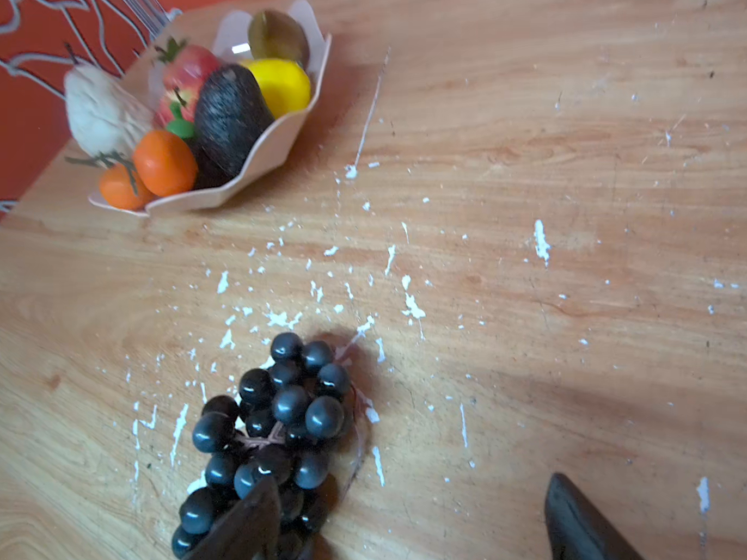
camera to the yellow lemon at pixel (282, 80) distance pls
31.5 centimeters

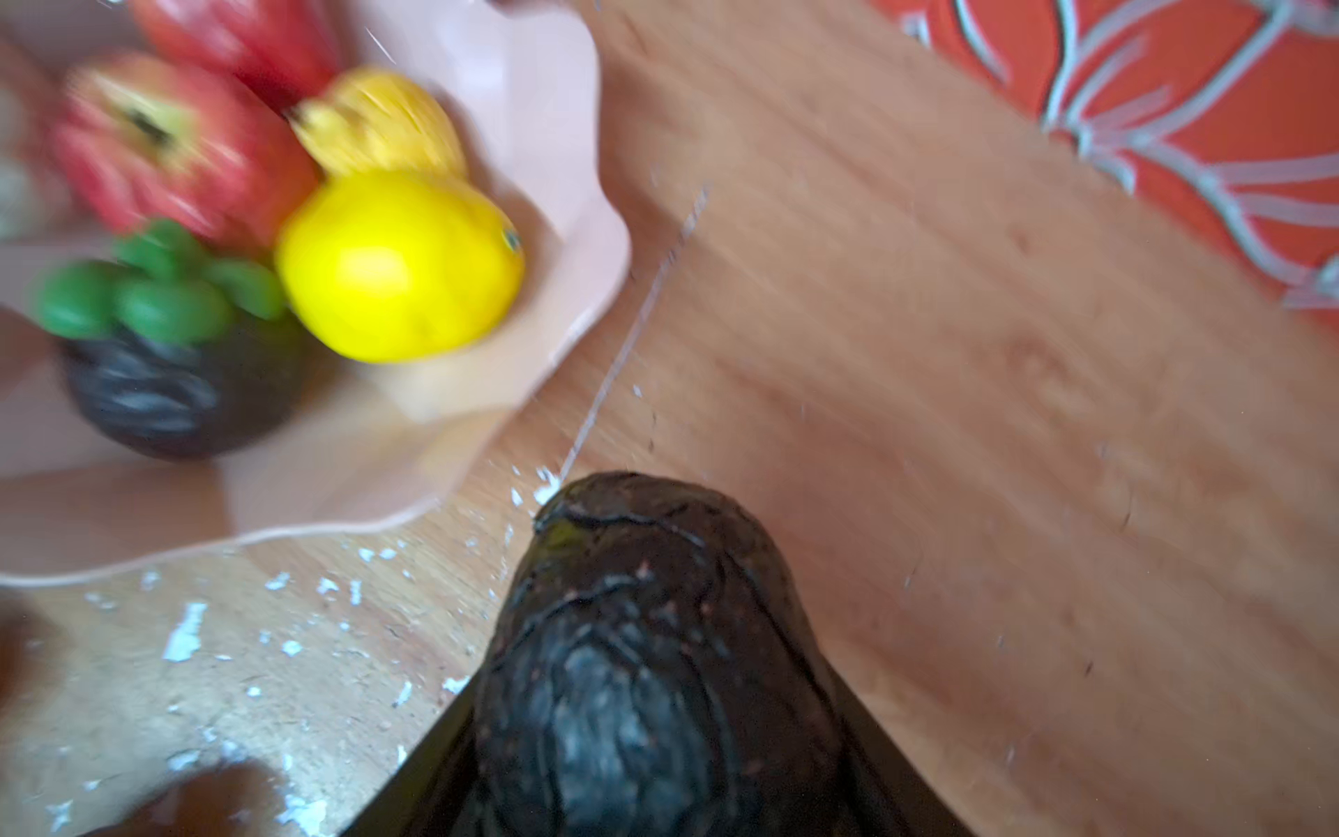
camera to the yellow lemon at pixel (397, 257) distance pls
15.2 centimeters

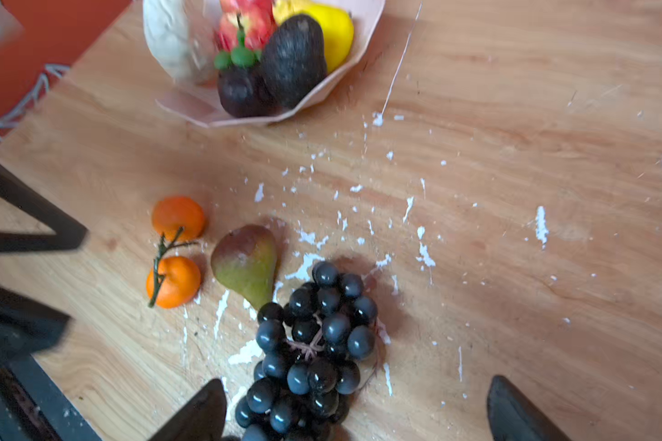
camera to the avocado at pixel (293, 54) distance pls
24.9 centimeters

